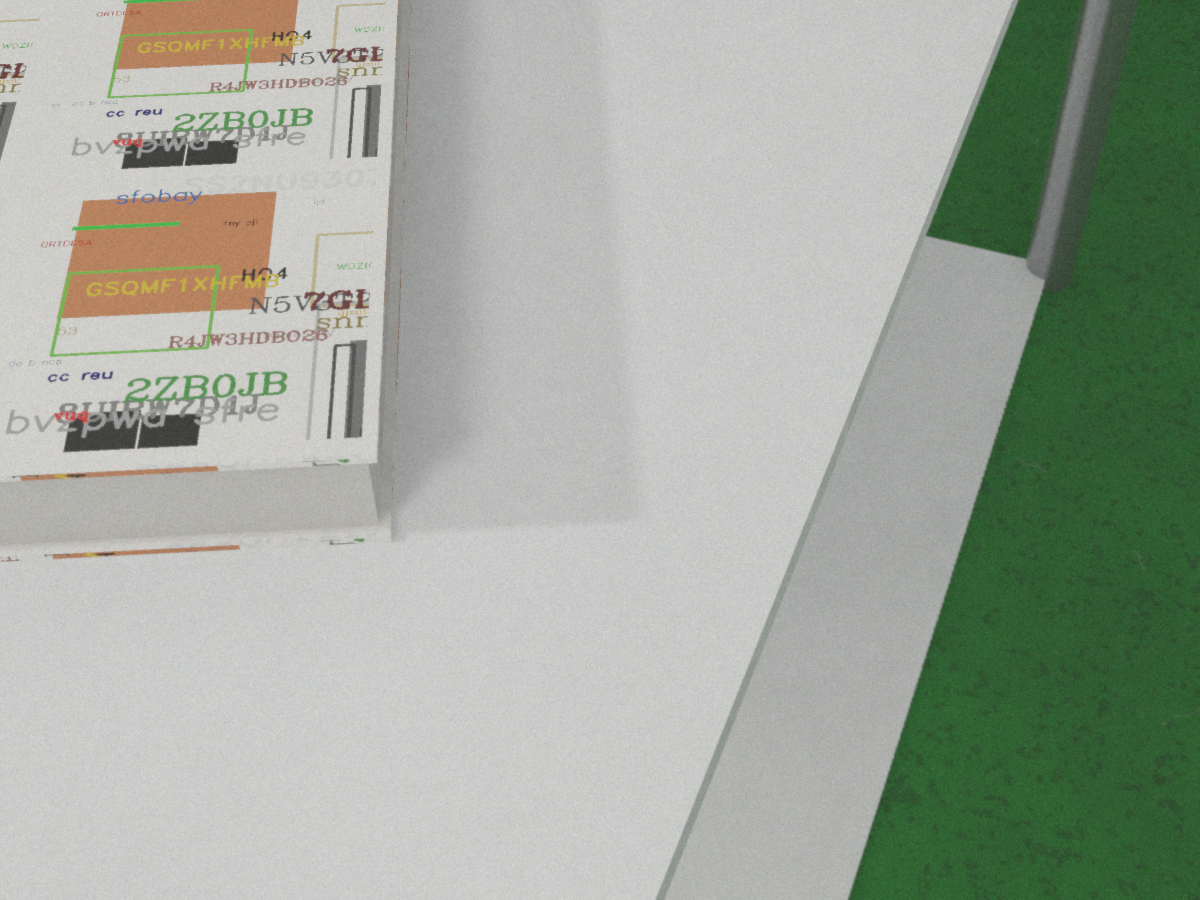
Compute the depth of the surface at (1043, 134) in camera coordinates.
Around 0.772m.
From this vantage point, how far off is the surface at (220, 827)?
Around 0.201m.
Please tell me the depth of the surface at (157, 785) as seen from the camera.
Around 0.204m.
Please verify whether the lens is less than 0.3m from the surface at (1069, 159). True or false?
False.
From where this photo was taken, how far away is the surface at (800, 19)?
Around 0.302m.
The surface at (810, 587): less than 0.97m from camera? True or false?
True.
